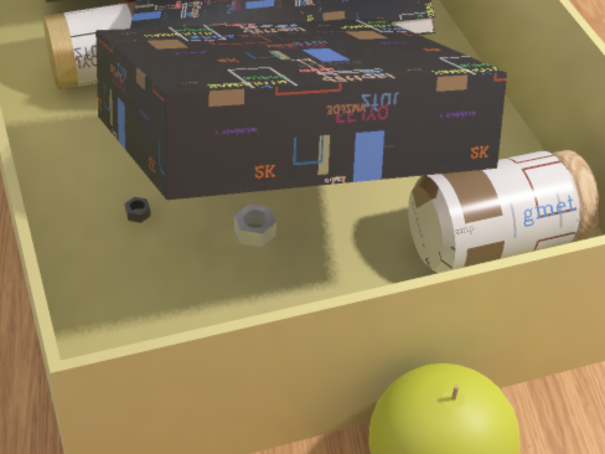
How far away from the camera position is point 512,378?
27.76 inches

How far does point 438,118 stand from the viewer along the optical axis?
0.64 meters

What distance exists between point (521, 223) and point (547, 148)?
14.2 centimetres

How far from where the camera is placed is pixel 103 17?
0.86 meters

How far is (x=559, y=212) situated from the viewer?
2.425ft

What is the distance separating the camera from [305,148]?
0.61 metres

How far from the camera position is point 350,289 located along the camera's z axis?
0.76 metres

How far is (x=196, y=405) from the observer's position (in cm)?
61.4

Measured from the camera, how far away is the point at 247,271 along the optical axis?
0.76 metres

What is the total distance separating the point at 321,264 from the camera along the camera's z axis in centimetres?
76.9

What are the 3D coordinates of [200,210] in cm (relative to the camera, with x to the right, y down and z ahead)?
(-7.2, -1.2, 79.9)

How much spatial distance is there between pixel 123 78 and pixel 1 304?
183 mm

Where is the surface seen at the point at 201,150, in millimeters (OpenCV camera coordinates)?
(-53, -40, 590)

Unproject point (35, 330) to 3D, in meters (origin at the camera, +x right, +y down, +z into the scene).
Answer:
(-0.171, 0.066, 0.723)
